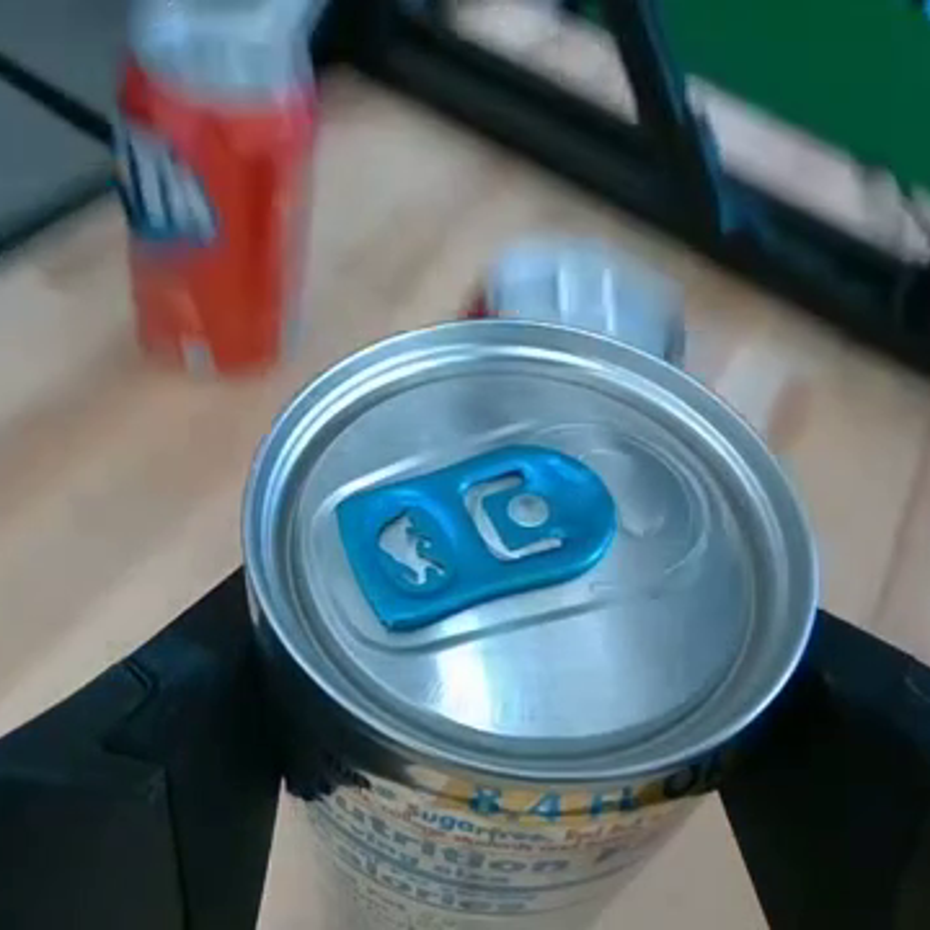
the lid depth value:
0.08 metres
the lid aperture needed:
0.05 metres
